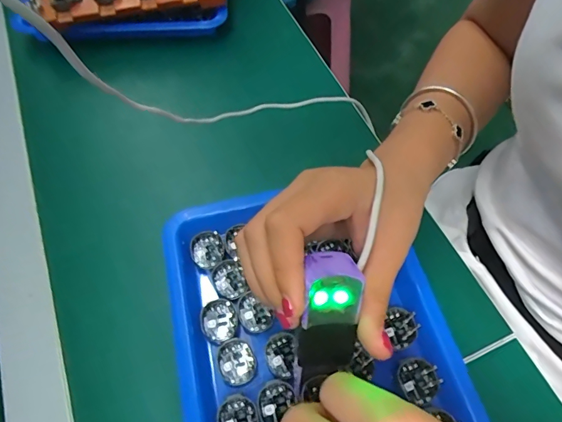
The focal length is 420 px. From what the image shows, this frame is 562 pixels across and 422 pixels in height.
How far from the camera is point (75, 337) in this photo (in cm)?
30.9

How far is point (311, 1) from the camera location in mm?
903

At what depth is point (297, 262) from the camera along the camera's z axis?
185 mm

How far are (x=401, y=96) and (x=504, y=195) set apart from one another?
1272 mm

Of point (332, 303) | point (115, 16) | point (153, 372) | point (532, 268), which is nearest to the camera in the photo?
point (332, 303)

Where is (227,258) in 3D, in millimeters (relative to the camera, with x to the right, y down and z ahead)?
(-40, 36, 319)

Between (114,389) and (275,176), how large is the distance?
240mm

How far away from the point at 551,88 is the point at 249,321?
0.737 feet

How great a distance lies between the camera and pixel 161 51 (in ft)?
1.456

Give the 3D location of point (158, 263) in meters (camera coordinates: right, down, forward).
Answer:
(-0.104, 0.045, 0.363)

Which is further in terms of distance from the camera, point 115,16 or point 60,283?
point 115,16

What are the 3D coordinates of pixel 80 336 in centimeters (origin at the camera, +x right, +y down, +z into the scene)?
(-14.6, 9.1, 31.1)

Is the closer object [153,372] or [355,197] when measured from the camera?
[355,197]

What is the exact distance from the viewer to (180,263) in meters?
0.318

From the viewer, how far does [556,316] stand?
27.0 cm

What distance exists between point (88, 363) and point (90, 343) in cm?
1.5

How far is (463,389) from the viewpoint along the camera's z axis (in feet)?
0.833

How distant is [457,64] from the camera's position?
1.050ft

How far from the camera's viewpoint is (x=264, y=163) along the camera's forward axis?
43.3cm

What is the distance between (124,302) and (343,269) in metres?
0.216

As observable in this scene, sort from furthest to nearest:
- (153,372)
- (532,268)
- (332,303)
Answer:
(153,372)
(532,268)
(332,303)

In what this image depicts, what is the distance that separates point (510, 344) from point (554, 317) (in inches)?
1.60

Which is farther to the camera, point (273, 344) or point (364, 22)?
point (364, 22)
